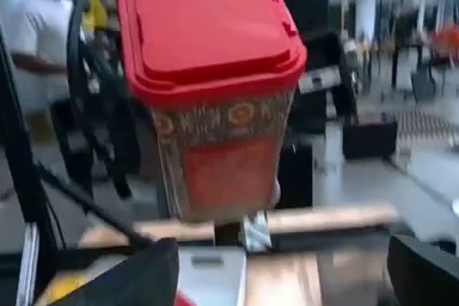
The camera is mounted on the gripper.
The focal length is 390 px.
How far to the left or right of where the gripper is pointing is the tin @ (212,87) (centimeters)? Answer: 1.8 to the left
